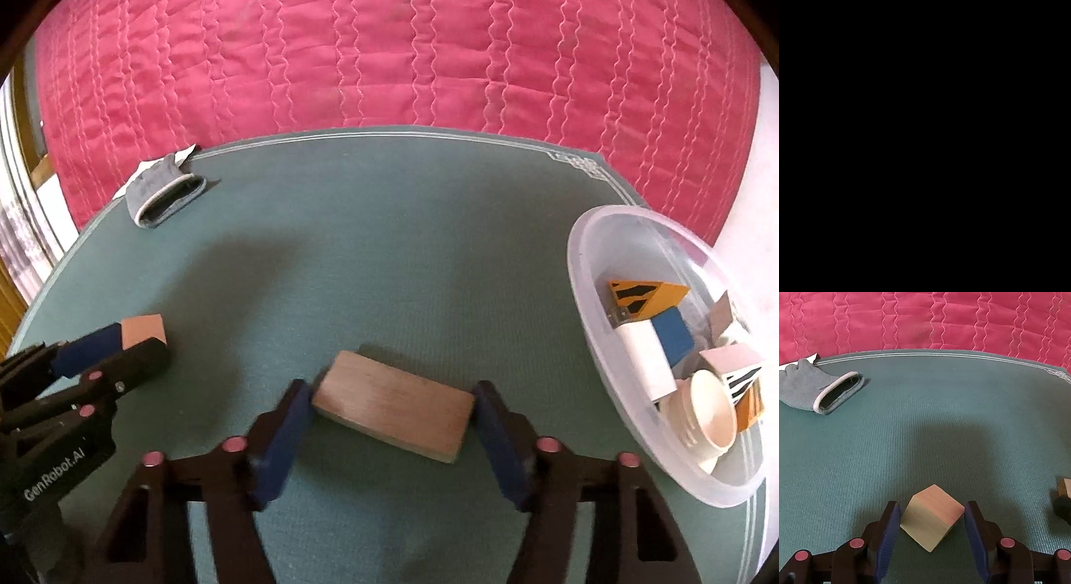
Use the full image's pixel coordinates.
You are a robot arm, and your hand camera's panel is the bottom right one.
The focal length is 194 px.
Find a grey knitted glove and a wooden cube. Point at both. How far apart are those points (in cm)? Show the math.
Grey knitted glove: pixel (807, 385), depth ≈ 21.6 cm
Wooden cube: pixel (933, 517), depth ≈ 11.1 cm
Difference across the image ≈ 22.2 cm
Depth difference = 21.6 - 11.1 = 10.5 cm
Total distance = √(difference across the image² + depth difference²) = √(22.2² + 10.5²) = 24.6 cm
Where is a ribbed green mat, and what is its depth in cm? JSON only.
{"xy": [933, 407], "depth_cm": 22.4}
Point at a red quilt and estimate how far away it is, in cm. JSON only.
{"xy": [933, 297], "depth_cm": 29.6}
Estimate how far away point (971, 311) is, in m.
0.328
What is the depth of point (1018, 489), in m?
0.156
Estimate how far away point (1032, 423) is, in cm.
22.2
